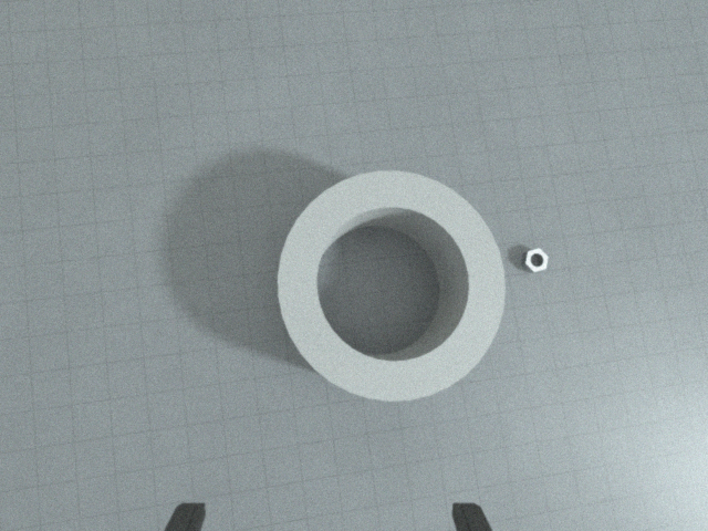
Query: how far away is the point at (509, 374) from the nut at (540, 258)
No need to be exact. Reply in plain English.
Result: Close to 7 centimeters.
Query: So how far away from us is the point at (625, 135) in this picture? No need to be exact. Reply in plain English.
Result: Around 32 centimeters.
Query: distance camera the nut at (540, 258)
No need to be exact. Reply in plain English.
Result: It's 30 centimeters away.
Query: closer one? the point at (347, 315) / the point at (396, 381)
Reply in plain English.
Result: Should be the point at (396, 381).
